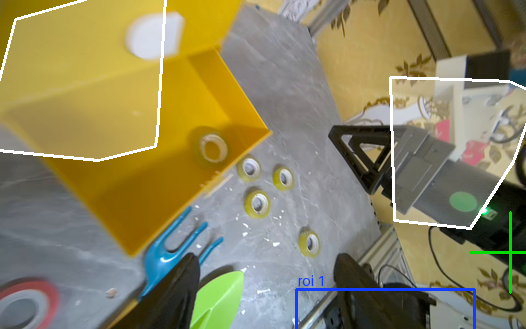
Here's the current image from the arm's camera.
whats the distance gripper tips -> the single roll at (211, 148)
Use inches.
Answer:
7.0 inches.
